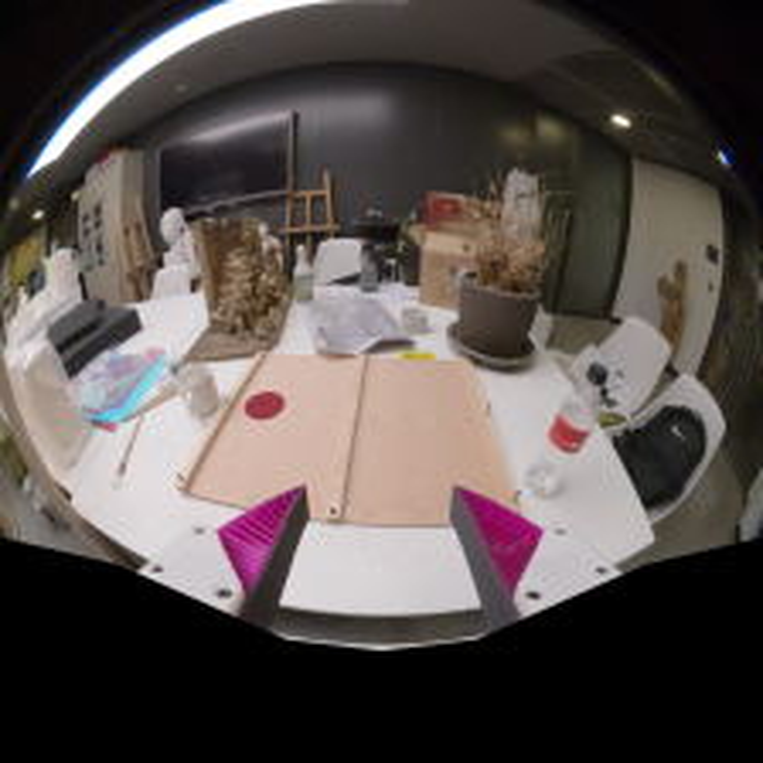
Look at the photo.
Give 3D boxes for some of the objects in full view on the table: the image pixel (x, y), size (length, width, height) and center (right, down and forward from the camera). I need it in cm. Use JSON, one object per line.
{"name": "wooden board", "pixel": [372, 441], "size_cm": [54.4, 43.0, 1.8], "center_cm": [-5.8, 7.0, 56.6]}

